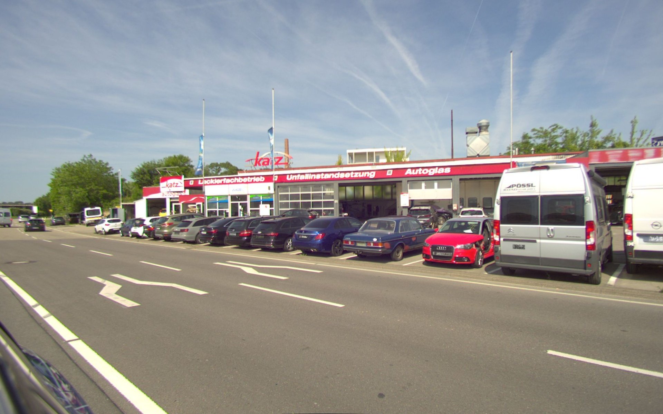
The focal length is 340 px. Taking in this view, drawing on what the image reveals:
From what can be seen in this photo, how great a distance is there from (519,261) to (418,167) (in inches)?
751

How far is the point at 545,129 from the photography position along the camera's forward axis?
41314 mm

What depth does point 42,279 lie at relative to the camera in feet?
26.1

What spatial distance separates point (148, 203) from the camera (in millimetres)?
51302

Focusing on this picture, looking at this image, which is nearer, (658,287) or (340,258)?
(658,287)

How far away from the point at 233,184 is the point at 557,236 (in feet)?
92.9

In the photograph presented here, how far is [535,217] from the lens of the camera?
7.82m

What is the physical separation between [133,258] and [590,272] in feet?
44.1

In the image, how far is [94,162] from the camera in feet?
215

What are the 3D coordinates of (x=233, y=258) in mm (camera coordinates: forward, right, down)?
(12409, -3336, 1847)

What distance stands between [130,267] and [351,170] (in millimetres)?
20353

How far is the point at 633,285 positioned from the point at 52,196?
319 ft

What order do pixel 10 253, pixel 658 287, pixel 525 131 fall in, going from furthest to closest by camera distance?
pixel 525 131 → pixel 10 253 → pixel 658 287

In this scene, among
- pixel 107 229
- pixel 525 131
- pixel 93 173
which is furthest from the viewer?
pixel 93 173

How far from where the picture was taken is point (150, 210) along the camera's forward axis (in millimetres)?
51761

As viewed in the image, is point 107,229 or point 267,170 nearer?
point 107,229

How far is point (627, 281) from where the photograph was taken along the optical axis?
768 centimetres

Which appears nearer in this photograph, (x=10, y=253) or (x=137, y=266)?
(x=137, y=266)

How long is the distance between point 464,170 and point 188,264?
20.9 metres

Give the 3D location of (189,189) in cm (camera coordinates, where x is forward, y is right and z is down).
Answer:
(3911, -1553, -179)

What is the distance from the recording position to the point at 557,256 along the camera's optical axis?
24.8 feet

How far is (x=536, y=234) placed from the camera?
25.7ft

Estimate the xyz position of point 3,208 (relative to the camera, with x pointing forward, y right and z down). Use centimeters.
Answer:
(4734, -4428, 35)
